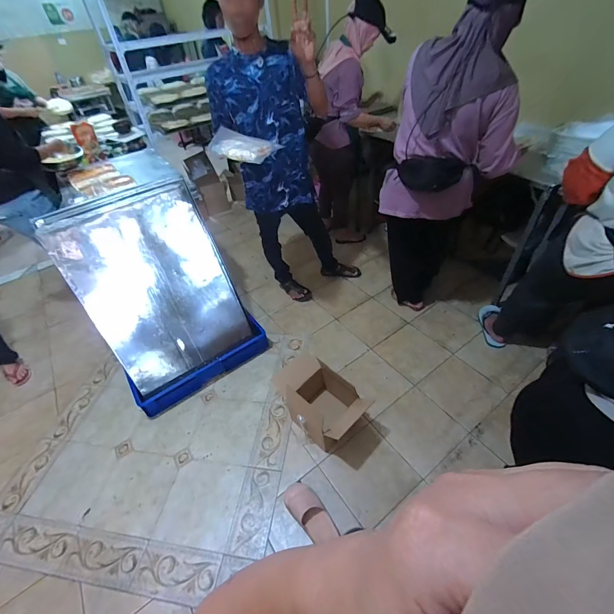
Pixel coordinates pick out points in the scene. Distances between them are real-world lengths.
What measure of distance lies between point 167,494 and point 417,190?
163.8cm

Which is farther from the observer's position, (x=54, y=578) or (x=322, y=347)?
(x=322, y=347)

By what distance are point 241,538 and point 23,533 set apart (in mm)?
870

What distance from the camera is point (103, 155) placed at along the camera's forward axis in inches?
84.75

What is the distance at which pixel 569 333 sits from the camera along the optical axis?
0.53 m

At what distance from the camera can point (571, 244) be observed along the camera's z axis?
40.90 inches

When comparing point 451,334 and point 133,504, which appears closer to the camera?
point 133,504

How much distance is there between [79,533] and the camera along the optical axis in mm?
1223

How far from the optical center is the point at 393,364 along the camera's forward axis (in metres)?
1.63

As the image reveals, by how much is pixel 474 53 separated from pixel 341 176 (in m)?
1.14

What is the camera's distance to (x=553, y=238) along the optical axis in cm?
127.9

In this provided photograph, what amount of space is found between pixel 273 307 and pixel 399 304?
2.610 feet

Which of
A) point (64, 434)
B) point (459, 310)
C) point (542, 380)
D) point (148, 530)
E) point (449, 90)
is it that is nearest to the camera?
point (542, 380)

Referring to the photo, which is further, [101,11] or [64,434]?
[101,11]

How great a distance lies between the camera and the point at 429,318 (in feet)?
6.06

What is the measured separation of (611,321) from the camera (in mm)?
482

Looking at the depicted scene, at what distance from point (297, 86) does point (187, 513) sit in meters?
1.79

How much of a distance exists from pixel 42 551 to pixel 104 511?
0.22 meters

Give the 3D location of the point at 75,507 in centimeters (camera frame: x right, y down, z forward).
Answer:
(-94.9, 82.3, 129.0)

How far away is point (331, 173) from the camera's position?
213.8cm

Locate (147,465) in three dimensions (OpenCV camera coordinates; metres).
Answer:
(-0.700, 0.698, 1.387)

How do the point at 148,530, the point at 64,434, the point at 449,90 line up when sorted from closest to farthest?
the point at 449,90 → the point at 148,530 → the point at 64,434

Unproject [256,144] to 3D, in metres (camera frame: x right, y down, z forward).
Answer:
(-0.205, -0.657, 1.270)
